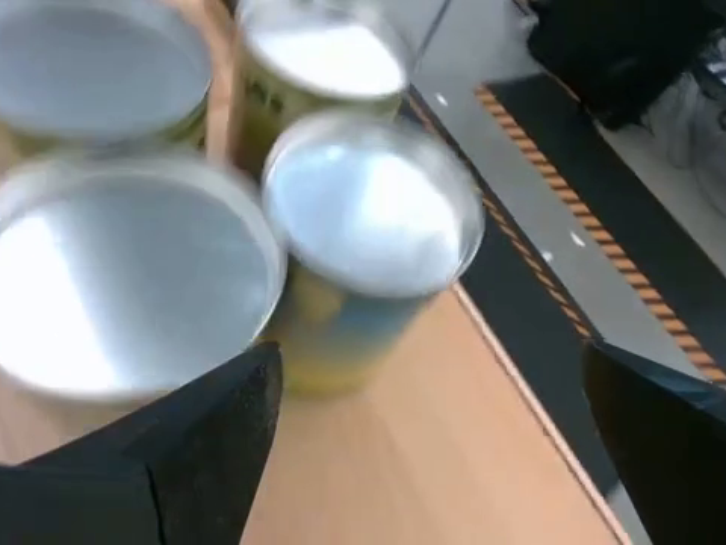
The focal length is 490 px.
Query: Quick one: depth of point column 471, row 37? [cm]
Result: About 208.0 cm.
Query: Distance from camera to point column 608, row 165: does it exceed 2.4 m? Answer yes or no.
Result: No.
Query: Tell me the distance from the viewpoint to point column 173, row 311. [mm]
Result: About 112 mm.
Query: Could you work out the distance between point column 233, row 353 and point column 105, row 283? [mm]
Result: About 32 mm.
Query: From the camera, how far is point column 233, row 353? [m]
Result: About 0.112 m.
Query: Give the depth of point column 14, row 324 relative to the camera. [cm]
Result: About 10.3 cm.
